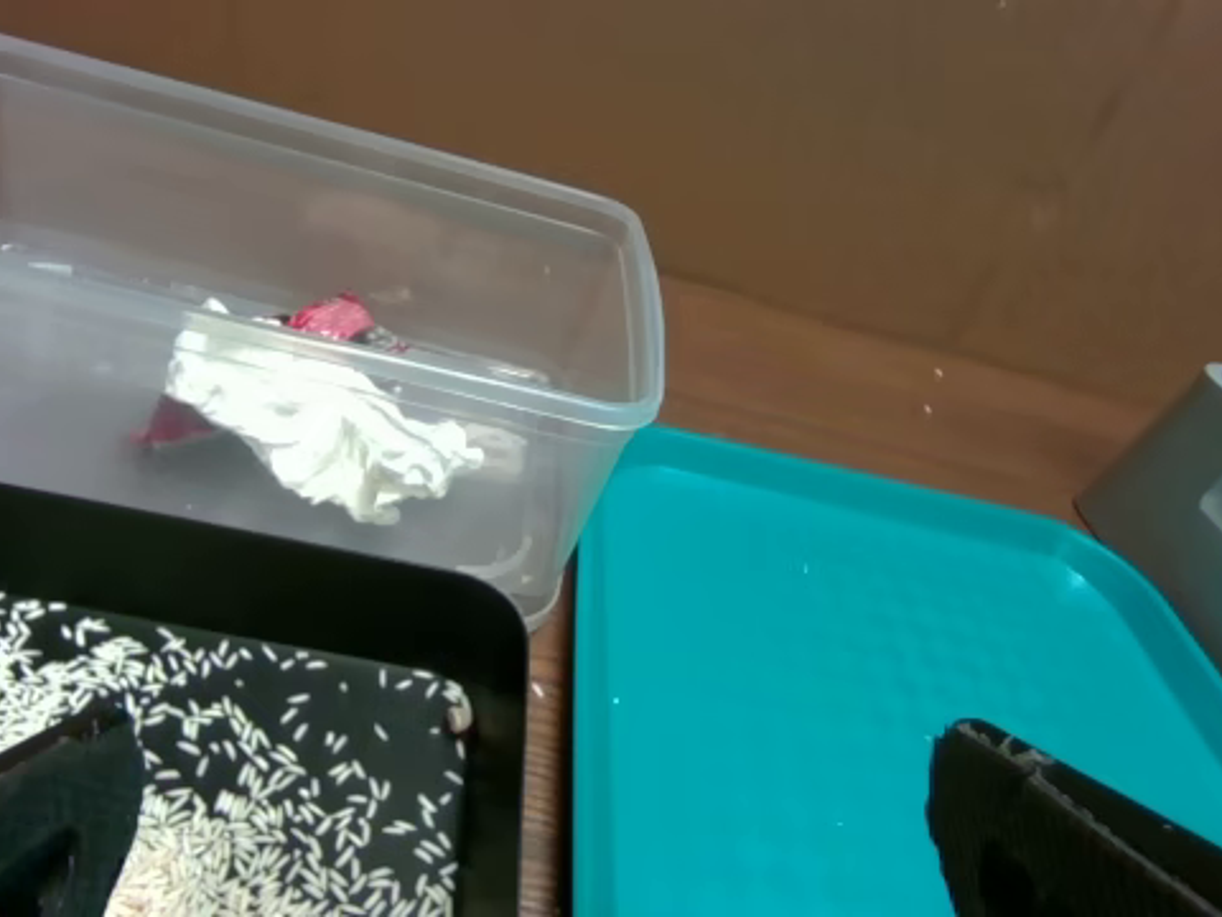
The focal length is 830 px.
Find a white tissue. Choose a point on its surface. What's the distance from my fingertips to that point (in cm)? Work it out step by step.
Where the fingertips would meet: pixel (531, 753), depth ≈ 9.5 cm
White tissue: pixel (360, 457), depth ≈ 27.1 cm
Forward = object depth - fingertip depth = 27.1 - 9.5 = 17.6 cm
Right of the fingertips ≈ -5.8 cm
Down from the fingertips ≈ -3.5 cm
Total distance = √(forward² + right² + down²) = √(17.6² + (-5.8)² + (-3.5)²) = 18.9 cm
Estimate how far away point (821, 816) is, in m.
0.280
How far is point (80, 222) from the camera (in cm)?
40.3
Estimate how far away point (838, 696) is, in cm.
32.4
